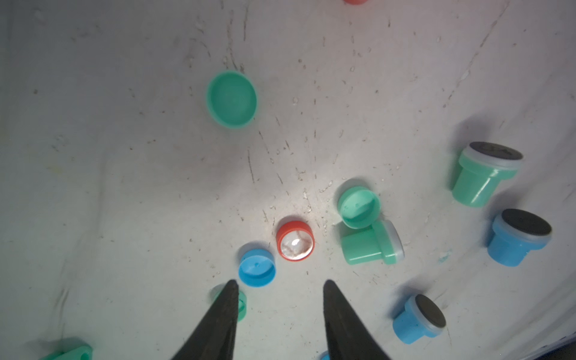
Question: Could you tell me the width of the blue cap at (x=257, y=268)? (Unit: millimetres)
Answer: ~27 millimetres

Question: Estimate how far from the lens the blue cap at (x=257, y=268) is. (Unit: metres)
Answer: ~0.148 metres

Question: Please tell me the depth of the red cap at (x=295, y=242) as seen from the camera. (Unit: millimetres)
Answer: ~136 millimetres

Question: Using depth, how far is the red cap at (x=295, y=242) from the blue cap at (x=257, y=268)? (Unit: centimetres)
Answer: ~3.6 centimetres

